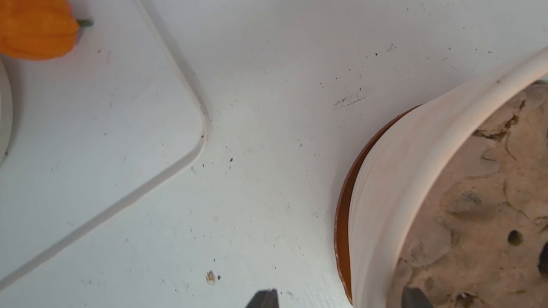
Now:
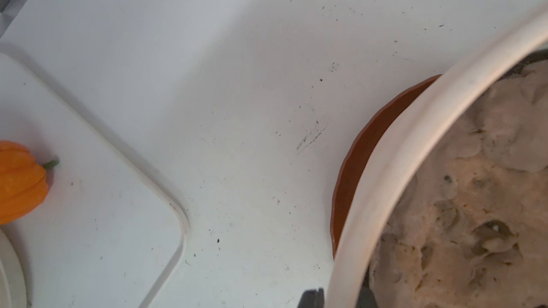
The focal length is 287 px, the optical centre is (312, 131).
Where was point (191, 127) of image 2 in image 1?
[242, 47]
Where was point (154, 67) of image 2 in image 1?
out of view
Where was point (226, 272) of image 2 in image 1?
[228, 190]
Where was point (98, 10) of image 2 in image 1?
out of view
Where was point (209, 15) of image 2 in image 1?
out of view
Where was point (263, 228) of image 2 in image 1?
[278, 163]
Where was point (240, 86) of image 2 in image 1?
[302, 29]
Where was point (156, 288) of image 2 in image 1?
[152, 182]
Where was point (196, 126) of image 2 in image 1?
[247, 48]
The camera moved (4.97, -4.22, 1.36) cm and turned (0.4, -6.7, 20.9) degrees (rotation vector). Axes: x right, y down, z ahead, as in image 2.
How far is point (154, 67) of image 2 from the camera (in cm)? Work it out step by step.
Same point in image 1: out of view, so can't triangulate
Depth ≈ 24.8 cm
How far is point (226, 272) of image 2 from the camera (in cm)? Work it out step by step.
Same point in image 1: (228, 190)
Lens distortion: small, but non-square pixels can throw off triangulation
Depth ≈ 23.3 cm
